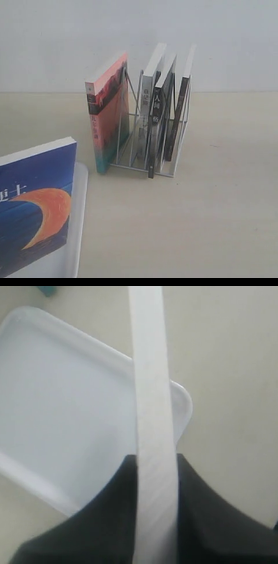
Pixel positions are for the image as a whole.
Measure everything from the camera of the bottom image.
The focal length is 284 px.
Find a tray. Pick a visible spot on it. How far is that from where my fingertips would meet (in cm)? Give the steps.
Where the fingertips would meet: at (157, 487), depth: about 12.0 cm
Tray: at (57, 414), depth: about 35.7 cm
Ahead = object depth - fingertip depth = 35.7 - 12.0 = 23.7 cm
Right of the fingertips: about -12.2 cm
Down from the fingertips: about -2.9 cm
Straight-line distance = sqrt(ahead^2 + right^2 + down^2) = sqrt(23.7^2 + (-12.2)^2 + (-2.9)^2) = 26.8 cm
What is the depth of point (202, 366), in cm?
34.9
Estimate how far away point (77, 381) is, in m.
0.36
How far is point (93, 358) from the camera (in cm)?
36.1
